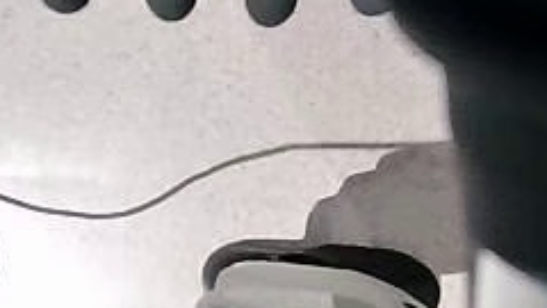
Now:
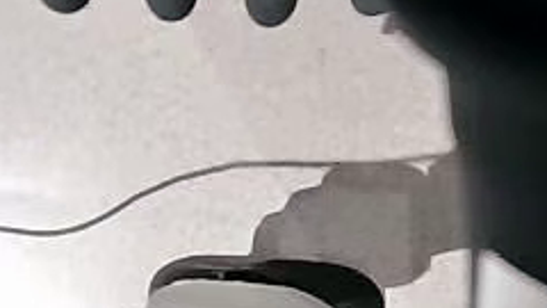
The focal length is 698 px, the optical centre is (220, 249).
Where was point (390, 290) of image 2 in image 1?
[445, 276]
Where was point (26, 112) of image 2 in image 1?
[81, 99]
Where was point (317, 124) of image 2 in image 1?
[371, 107]
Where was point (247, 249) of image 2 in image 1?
[300, 234]
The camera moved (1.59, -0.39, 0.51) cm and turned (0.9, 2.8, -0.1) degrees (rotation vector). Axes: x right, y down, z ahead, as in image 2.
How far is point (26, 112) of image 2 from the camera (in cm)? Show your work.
Same point in image 1: (81, 99)
Lens distortion: small
Corrected for the turn = (81, 99) rotated by (-0.9, -2.8, 0.1) degrees = (46, 109)
Shift in x = 46 - 26 = 20 px
Pixels from centre = 46 - 220 = -174 px
Depth = (focal length * move right - pixels from centre * move ahead) / shift = (698 * 1.59 - (-174) * 0.51) / 20 = (1109.82 - (-88.74)) / 20 = 1198.56 / 20 = 59.9 cm
